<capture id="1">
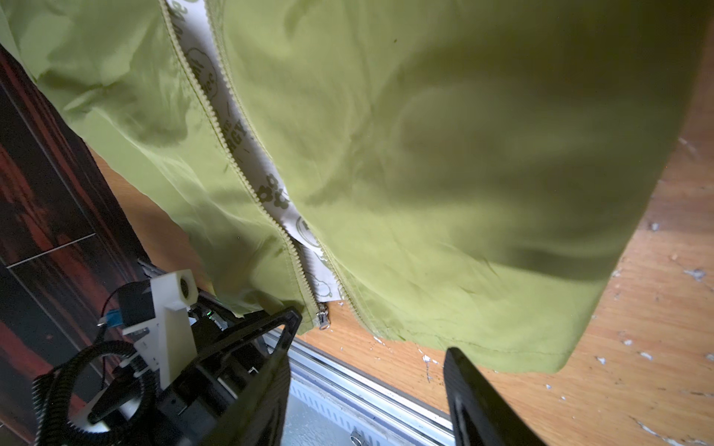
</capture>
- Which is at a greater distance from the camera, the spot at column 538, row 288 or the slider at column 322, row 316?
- The slider at column 322, row 316
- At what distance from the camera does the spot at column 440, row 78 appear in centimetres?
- 10.1 cm
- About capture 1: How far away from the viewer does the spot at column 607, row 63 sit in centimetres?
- 8.3 cm
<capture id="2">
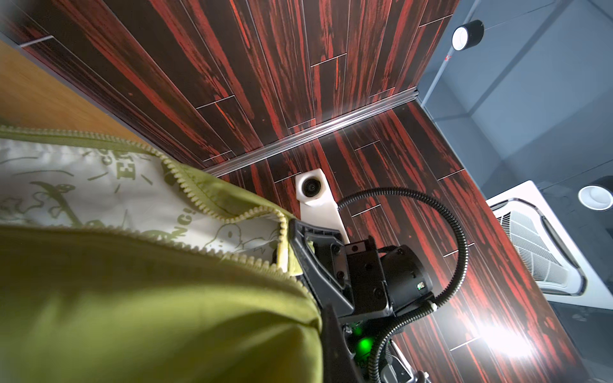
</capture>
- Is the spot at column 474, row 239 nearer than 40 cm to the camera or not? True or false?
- False
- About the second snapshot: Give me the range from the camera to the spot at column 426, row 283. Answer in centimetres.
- 22.7 cm
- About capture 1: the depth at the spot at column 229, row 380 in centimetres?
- 18.2 cm
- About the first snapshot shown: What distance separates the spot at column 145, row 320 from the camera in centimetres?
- 19.6 cm
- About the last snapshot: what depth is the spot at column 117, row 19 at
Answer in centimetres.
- 37.7 cm
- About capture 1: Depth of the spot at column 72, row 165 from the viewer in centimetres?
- 46.4 cm
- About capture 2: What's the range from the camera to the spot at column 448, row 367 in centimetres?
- 61.9 cm
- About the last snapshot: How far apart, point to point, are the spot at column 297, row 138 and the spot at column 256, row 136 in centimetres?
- 16.2 cm
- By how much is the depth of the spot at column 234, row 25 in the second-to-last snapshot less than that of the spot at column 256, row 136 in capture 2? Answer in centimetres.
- 66.5 cm
